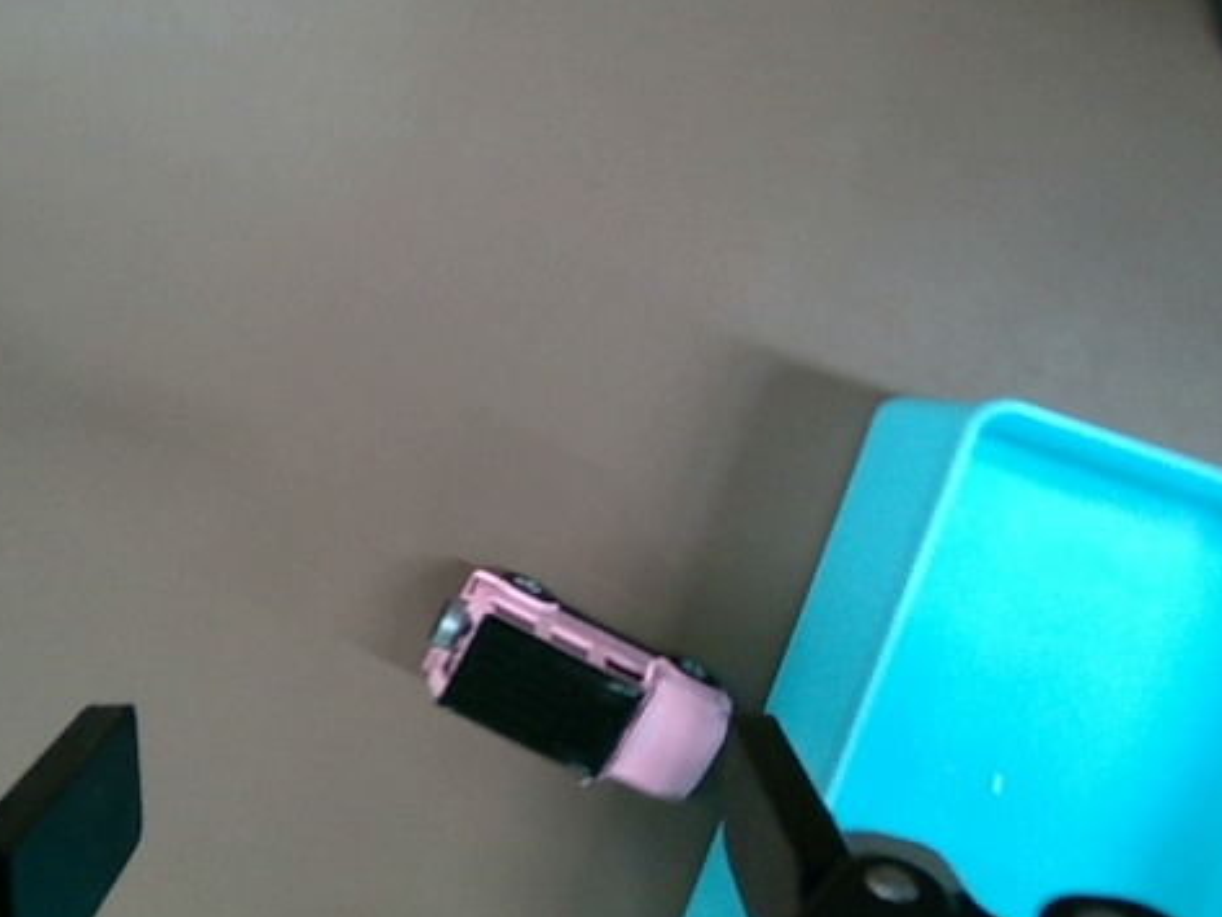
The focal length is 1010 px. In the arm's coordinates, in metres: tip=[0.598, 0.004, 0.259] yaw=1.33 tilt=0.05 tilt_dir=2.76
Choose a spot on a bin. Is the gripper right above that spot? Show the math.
Bin: at (1122, 622)
Where the gripper would land: (470, 467)
Error right in the picture ≈ 0.280 m
Error up in the picture ≈ -0.072 m
Picture right, in the arm's axes = (cos(yaw), sin(yaw)) = (cos(1.33), sin(1.33)) = (0.238, 0.971)
Picture up, in the arm's axes = (-sin(yaw), cos(yaw)) = (-0.971, 0.238)
Move = error right * picture right + error up * picture up = 0.280 * (0.238, 0.971) + (-0.072) * (-0.971, 0.238) = (0.137, 0.255) m
Goal = tip + move = (0.598, 0.004) + (0.137, 0.255) = (0.735, 0.259) m
Length of the move = sqrt(0.137^2 + 0.255^2) = 0.289 m
Lined up (within 0.02 m)? 0.289 >= 0.02, so no
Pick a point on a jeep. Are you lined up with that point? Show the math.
Jeep: at (576, 685)
Where the gripper would land: (470, 467)
Error right in the picture ≈ 0.039 m
Error up in the picture ≈ -0.077 m
Picture right, in the arm's axes = (cos(yaw), sin(yaw)) = (cos(1.33), sin(1.33)) = (0.238, 0.971)
Picture up, in the arm's axes = (-sin(yaw), cos(yaw)) = (-0.971, 0.238)
Move = error right * picture right + error up * picture up = 0.039 * (0.238, 0.971) + (-0.077) * (-0.971, 0.238) = (0.084, 0.020) m
Goal = tip + move = (0.598, 0.004) + (0.084, 0.020) = (0.682, 0.024) m
Length of the move = sqrt(0.084^2 + 0.020^2) = 0.086 m
Lined up (within 0.02 m)? 0.086 >= 0.02, so no
